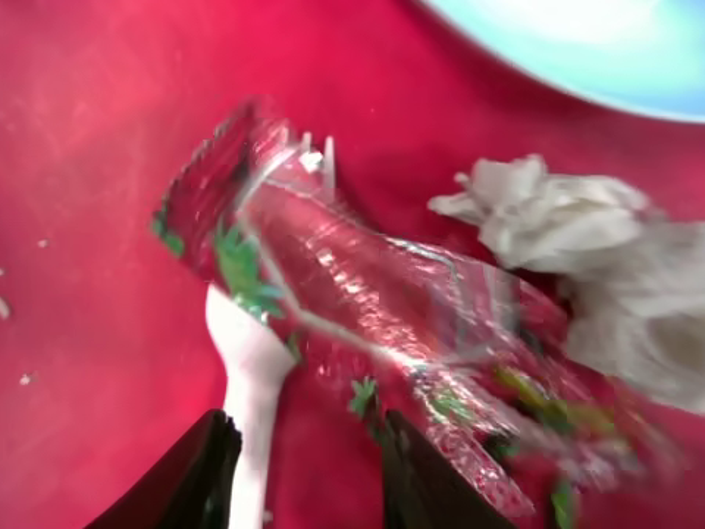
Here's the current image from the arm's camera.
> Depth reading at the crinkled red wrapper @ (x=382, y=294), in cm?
10.0 cm
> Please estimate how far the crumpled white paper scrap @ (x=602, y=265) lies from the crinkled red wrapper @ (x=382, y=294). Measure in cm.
4.4 cm
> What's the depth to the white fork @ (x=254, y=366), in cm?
10.7 cm
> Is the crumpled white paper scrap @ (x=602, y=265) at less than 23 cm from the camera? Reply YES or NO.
YES
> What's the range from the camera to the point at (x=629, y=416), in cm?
12.9 cm
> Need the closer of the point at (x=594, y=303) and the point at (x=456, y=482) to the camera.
the point at (x=456, y=482)
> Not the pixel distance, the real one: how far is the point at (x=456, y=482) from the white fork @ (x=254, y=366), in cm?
5.5 cm
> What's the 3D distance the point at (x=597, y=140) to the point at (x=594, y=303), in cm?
4.2 cm
